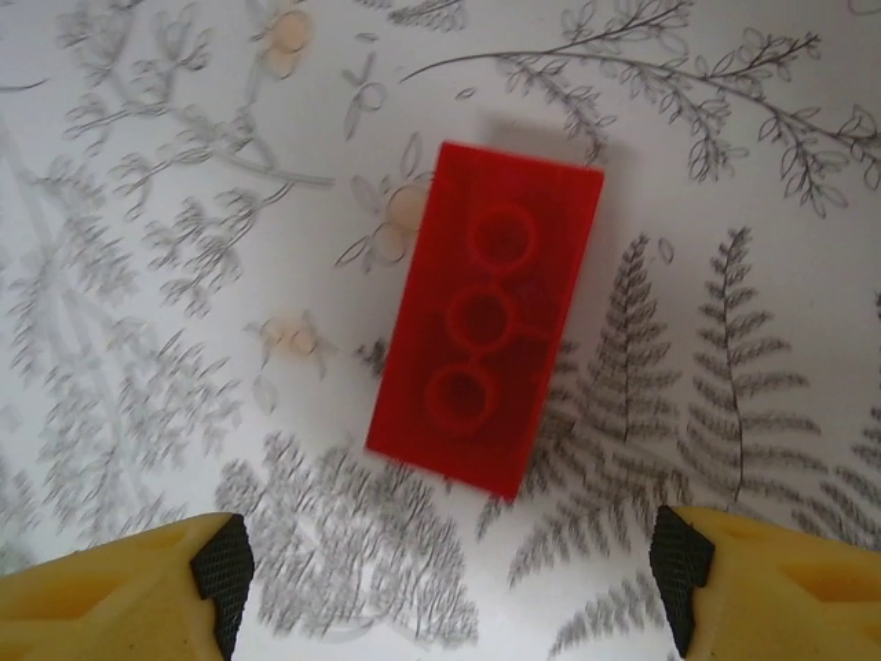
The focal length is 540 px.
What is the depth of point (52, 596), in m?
0.068
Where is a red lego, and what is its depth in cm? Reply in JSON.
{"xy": [510, 219], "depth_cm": 10.1}
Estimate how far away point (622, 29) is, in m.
0.117
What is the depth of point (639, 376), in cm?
11.7
